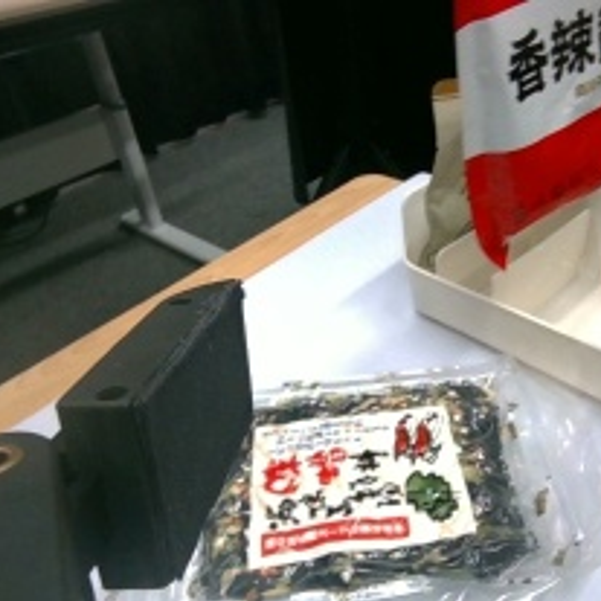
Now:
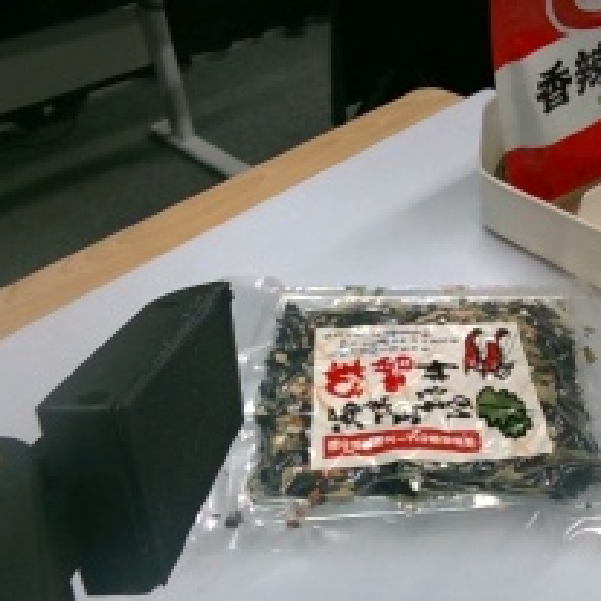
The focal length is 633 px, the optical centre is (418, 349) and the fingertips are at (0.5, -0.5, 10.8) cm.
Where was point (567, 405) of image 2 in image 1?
[492, 482]
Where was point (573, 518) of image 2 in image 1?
[497, 595]
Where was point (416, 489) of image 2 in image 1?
[348, 580]
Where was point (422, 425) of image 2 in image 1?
[354, 516]
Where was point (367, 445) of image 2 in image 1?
[302, 540]
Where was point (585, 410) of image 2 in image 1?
[509, 486]
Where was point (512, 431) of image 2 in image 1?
[439, 513]
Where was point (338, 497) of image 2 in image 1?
[274, 595]
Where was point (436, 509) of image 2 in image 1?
[367, 598]
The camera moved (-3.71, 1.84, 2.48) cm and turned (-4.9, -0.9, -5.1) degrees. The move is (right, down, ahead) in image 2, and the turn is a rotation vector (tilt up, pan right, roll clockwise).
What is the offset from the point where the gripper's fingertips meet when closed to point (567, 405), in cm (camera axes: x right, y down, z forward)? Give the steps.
Match in image 1: (492, 482)
Lens distortion: small
Corrected for the turn = (492, 482) rotated by (4.9, 0.9, 5.1) degrees = (491, 433)
Disparity in x = 491 - 567 = -76 px
Pixels from centre = 491 - 418 = 73 px
Depth = (focal length * move right - pixels from centre * move ahead) / disparity = (633 * (-3.71) - 73 * 2.48) / (-76) = (-2348.43 - 181.04) / (-76) = -2529.47 / (-76) = 33.3 cm
Right of the camera = (x - centre x) * depth / focal length = (567 - 418) * 33.3 / 633 = 7.8 cm
Down from the camera = (y - centre y) * depth / focal length = (405 - 349) * 33.3 / 633 = 2.9 cm
Offset = (right, down, depth) - fingertips = (7.8, 2.9, 33.3) - (0.5, -0.5, 10.8) = (7.3, 3.4, 22.5) cm
Would the fingertips close on that exact spot? no
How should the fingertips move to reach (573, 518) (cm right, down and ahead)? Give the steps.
Match in image 1: (497, 595)
Lens distortion: small
Corrected for the turn = (497, 595) rotated by (4.9, 0.9, 5.1) degrees = (485, 541)
Disparity in x = 485 - 573 = -88 px
Pixels from centre = 485 - 418 = 67 px
Depth = (focal length * move right - pixels from centre * move ahead) / disparity = (633 * (-3.71) - 67 * 2.48) / (-88) = (-2348.43 - 166.16) / (-88) = -2514.59 / (-88) = 28.6 cm
Right of the camera = (x - centre x) * depth / focal length = (573 - 418) * 28.6 / 633 = 7.0 cm
Down from the camera = (y - centre y) * depth / focal length = (518 - 349) * 28.6 / 633 = 7.6 cm
Offset = (right, down, depth) - fingertips = (7.0, 7.6, 28.6) - (0.5, -0.5, 10.8) = (6.5, 8.1, 17.8) cm
Would the fingertips close on that exact spot? no
